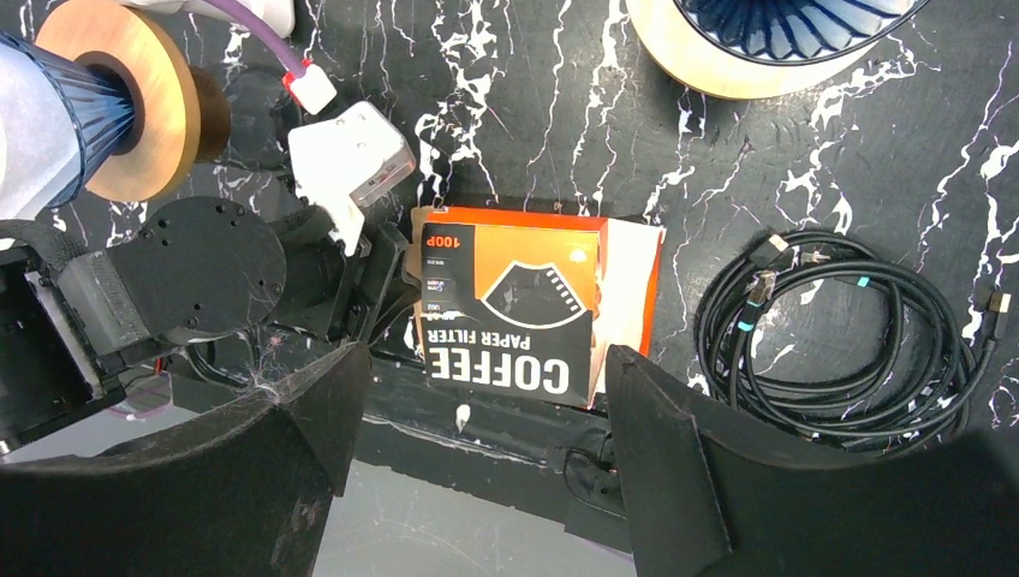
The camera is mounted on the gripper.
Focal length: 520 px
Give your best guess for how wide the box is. 170 mm
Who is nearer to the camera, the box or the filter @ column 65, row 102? The filter
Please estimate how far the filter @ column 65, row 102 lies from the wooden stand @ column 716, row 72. 315 mm
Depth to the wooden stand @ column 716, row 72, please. 229 mm
